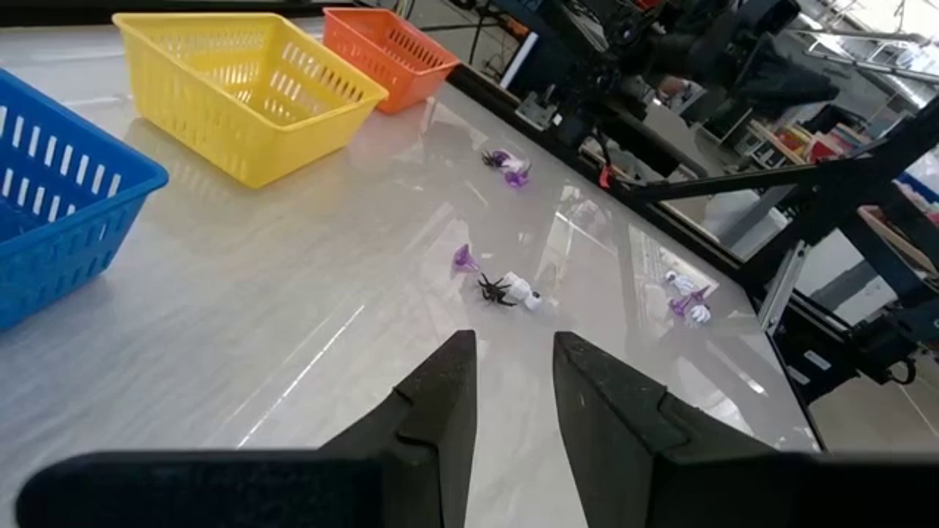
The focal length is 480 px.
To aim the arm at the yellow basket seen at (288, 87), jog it seventeen centimetres to the left and six centimetres up.
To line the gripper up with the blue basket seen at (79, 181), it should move eighteen centimetres to the left and two centimetres up.
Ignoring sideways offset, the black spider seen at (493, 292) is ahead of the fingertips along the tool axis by twenty-four centimetres.
